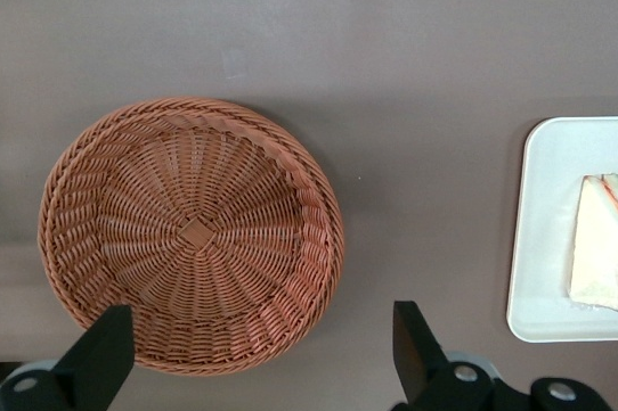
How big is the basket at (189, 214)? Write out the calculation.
Actual size ≈ 29.3 cm
Opposite edges: (39, 236), (342, 236)
Size in pixels = 342 - 39 = 303 px
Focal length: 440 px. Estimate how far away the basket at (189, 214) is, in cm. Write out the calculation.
Depth = focal length * actual size / size in pixels = 440 * 29.3 / 303 = 42.5 cm
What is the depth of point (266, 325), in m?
0.477
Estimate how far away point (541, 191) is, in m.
0.476
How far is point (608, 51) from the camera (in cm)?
44.6
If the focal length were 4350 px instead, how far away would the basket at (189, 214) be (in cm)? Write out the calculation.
Depth = focal length * actual size / size in pixels = 4350 * 29.3 / 303 = 420.6 cm
